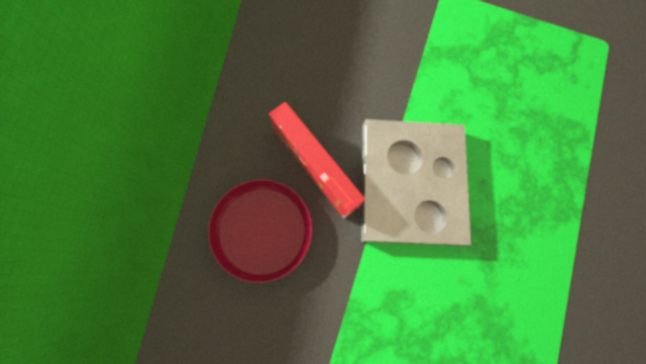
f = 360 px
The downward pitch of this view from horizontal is 77 degrees.
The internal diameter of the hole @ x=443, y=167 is 3.3 cm.
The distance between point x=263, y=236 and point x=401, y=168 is 23.3 cm.
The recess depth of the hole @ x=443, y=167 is 1.5 cm.
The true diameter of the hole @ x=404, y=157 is 5.4 cm.
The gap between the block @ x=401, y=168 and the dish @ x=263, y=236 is 7.5 cm.
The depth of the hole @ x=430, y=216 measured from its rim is 1.9 cm.
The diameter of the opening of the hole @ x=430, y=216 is 4.8 cm.
